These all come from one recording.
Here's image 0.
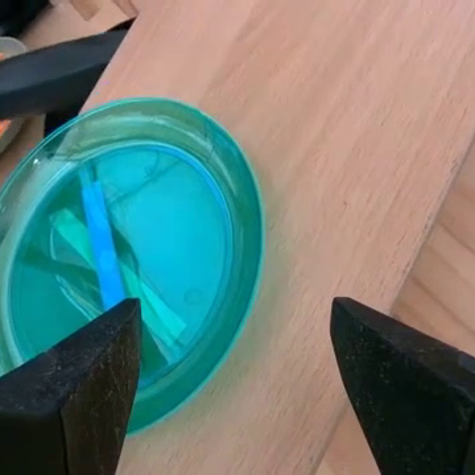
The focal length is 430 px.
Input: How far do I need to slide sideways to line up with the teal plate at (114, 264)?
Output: 52 millimetres left
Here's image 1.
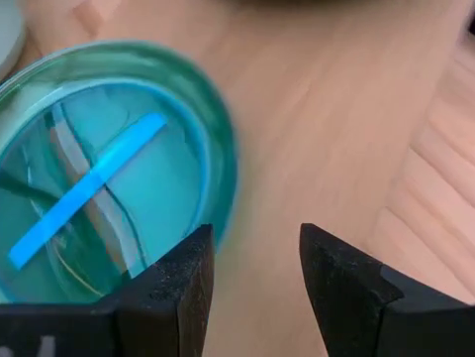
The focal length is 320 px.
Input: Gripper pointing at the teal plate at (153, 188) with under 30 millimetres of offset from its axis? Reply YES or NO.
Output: NO
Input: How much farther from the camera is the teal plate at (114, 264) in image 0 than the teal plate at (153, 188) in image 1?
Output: 41 millimetres
